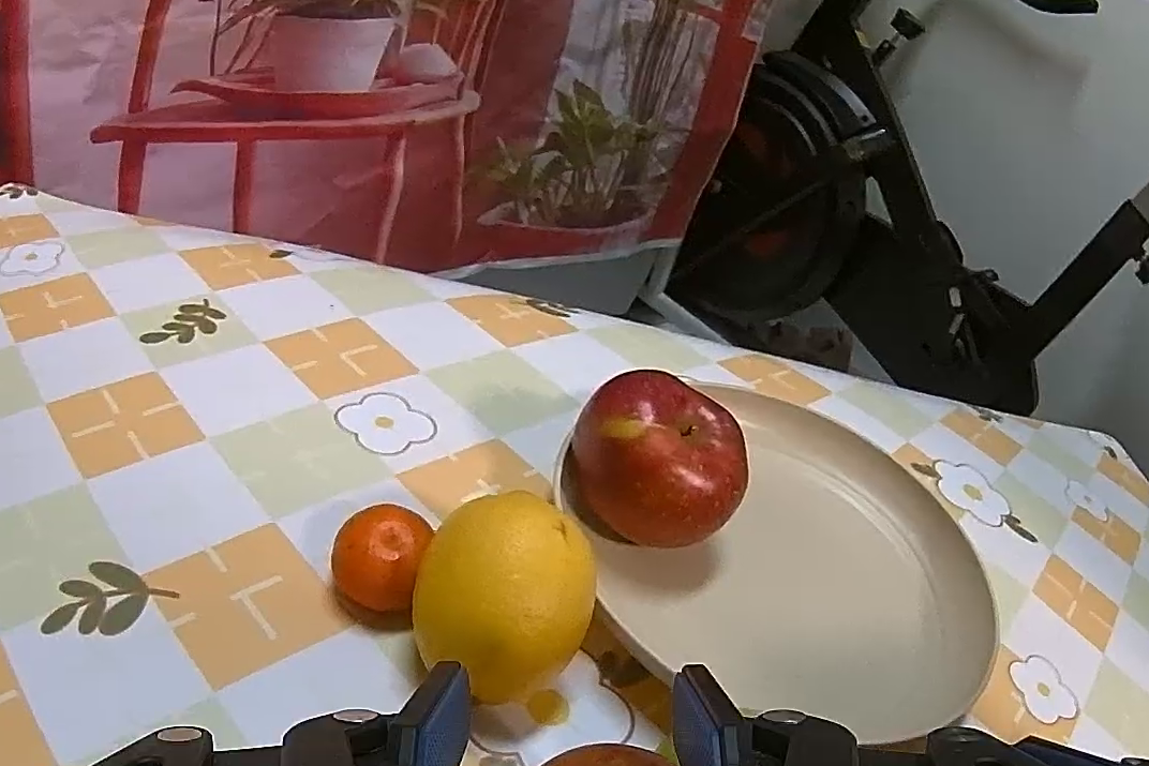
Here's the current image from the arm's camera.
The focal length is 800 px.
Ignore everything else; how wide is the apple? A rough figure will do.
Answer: about 3 inches
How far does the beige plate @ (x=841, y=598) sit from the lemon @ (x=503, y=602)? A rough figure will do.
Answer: about 7 inches
